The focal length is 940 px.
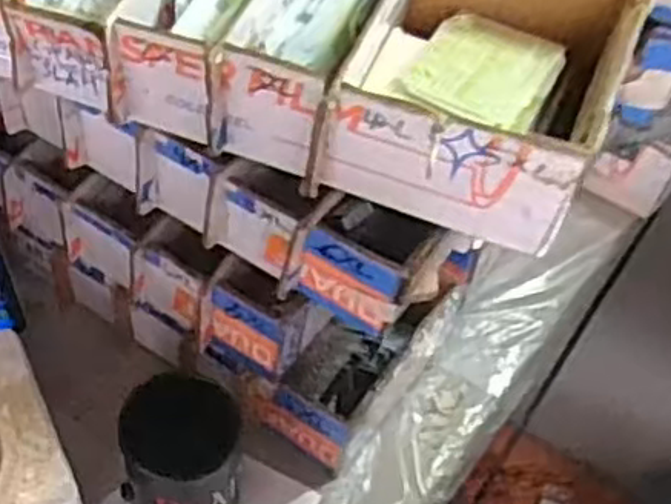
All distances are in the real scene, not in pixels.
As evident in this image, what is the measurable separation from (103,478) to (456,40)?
1.259ft

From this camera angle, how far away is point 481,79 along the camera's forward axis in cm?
56.5

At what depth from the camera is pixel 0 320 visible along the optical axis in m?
0.619

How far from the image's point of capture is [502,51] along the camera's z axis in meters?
0.577

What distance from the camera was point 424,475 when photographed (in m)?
0.703

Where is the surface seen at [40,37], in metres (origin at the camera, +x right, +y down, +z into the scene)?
(-0.170, -0.123, 0.524)

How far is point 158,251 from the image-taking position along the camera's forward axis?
0.622 meters

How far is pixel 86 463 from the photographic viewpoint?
0.670 metres

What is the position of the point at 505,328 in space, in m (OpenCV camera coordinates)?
(0.131, 0.063, 0.795)

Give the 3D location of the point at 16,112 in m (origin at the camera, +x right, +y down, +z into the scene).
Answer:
(-0.229, -0.100, 0.648)

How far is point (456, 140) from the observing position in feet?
1.589

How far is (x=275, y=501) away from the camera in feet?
2.227

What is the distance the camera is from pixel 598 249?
0.854 metres
